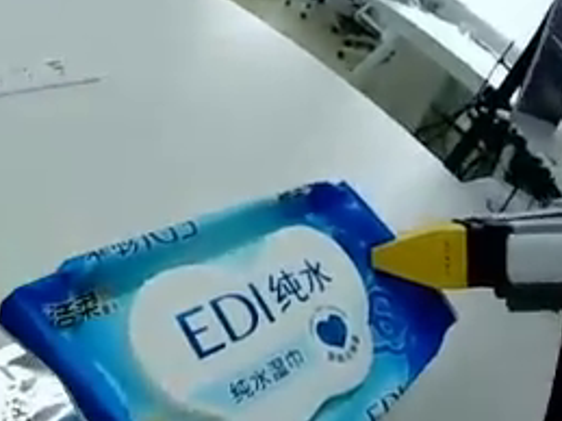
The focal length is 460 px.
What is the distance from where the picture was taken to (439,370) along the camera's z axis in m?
0.366

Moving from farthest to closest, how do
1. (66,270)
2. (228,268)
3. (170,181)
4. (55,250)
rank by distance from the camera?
1. (170,181)
2. (55,250)
3. (228,268)
4. (66,270)

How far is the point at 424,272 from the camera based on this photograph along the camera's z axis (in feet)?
0.661

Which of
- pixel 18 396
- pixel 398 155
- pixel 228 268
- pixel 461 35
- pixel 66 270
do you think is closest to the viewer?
pixel 66 270

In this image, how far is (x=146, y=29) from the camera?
0.573 meters

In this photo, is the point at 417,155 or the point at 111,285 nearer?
the point at 111,285

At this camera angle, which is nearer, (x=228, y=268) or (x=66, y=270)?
(x=66, y=270)

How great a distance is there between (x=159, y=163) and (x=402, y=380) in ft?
0.890

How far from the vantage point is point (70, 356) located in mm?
117

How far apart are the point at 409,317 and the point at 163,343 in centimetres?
12.2

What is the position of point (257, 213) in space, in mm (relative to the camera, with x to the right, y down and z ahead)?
(-10, 1, 192)

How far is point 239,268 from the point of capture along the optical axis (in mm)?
173

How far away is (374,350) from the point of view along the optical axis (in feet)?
0.615

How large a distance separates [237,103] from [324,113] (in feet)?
0.459

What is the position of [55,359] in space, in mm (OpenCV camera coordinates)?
(-64, 44, 116)

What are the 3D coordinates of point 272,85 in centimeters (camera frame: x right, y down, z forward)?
(-0.6, -16.6, 60.3)

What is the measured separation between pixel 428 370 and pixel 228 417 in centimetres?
27.6

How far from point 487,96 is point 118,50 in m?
0.706

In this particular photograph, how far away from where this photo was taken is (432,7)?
424.0 centimetres

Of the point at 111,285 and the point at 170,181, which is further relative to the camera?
the point at 170,181

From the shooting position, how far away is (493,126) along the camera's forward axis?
2.441ft

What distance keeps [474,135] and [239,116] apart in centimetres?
59.2

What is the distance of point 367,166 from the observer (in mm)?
558
